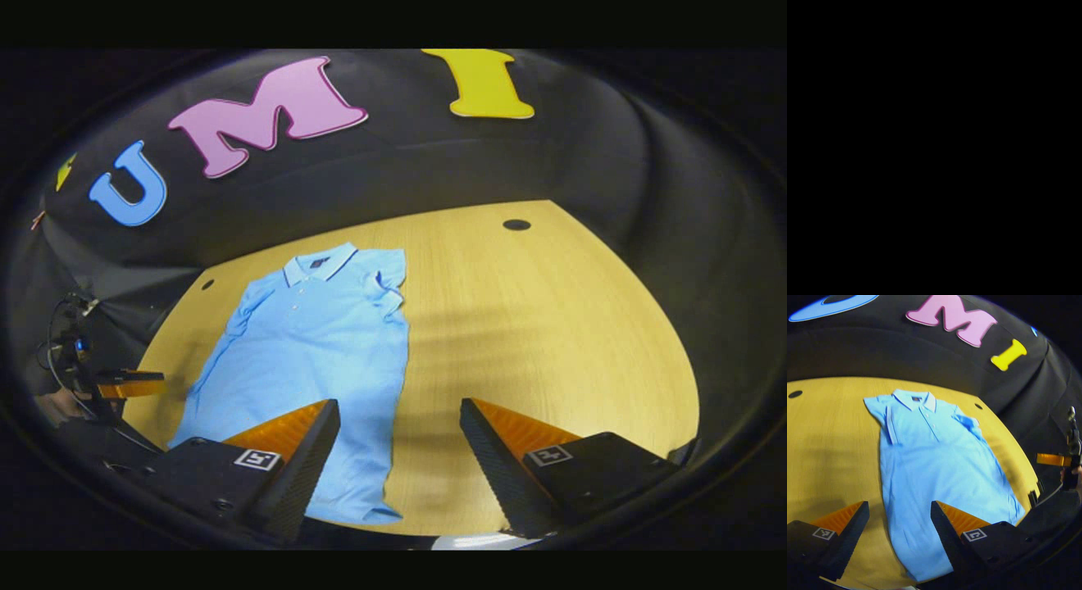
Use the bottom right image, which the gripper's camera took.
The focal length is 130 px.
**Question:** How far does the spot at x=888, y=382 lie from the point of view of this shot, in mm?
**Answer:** 452 mm, roughly.

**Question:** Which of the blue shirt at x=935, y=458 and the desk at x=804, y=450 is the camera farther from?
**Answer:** That would be the blue shirt.

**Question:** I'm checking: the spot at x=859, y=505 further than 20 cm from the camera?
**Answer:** Nope

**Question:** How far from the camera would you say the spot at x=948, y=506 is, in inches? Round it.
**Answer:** The camera is 5 in from the spot at x=948, y=506.

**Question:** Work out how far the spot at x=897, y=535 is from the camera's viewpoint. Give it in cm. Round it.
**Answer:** 15 cm or so.

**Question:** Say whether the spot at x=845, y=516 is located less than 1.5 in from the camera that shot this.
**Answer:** Nope

